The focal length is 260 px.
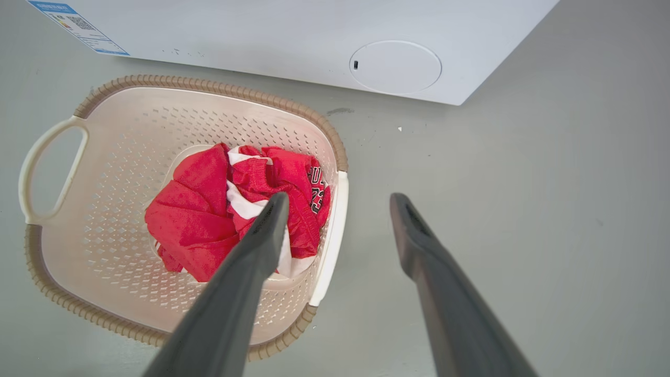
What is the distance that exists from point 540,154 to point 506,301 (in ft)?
0.743

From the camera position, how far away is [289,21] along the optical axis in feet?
0.959

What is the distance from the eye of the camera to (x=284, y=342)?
215 mm

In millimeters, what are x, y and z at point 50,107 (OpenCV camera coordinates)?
(-528, -143, 463)

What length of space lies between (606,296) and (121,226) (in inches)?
26.72

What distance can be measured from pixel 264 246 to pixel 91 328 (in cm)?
48.4

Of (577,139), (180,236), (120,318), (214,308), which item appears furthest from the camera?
(577,139)

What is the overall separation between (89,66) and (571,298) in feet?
2.938

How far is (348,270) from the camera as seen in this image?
0.373m

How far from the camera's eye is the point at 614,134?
0.385 m

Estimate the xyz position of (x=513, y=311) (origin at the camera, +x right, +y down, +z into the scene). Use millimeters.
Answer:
(252, 177, 348)

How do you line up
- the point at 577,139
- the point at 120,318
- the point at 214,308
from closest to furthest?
the point at 214,308 → the point at 120,318 → the point at 577,139

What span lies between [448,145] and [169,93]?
0.383 metres

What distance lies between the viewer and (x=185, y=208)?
12.07 inches

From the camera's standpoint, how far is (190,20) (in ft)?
1.051

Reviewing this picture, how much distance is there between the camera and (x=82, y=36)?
0.397m

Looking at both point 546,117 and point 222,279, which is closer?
point 222,279

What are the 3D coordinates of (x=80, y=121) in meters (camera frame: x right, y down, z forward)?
(-0.273, -0.068, 0.273)

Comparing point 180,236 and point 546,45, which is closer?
point 180,236

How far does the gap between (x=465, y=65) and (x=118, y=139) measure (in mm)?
433

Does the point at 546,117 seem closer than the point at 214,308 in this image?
No

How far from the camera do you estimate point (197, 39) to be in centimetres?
35.9

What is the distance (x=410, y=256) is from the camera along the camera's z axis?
8.6 cm
